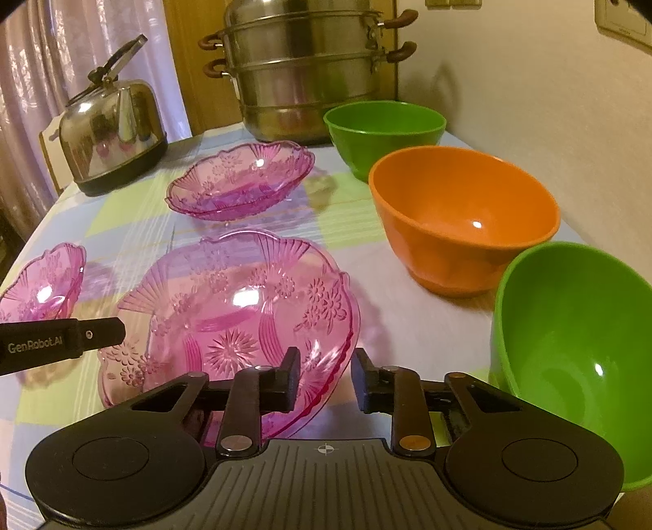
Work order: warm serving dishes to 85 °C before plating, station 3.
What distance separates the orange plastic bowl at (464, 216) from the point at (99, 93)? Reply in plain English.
My estimate is 24.2 in.

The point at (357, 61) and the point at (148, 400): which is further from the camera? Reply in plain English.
It would be the point at (357, 61).

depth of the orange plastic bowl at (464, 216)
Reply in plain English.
10.2 in, roughly.

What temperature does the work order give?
85 °C

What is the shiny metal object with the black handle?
a kettle

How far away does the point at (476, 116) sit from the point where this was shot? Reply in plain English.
Close to 16.0 in.

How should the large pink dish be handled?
gently, by its rim

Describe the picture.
A black gripper faces a table with a checked cloth holding pink patterned dishes, green and orange bowls, a metal kettle and a stacked steamer pot.

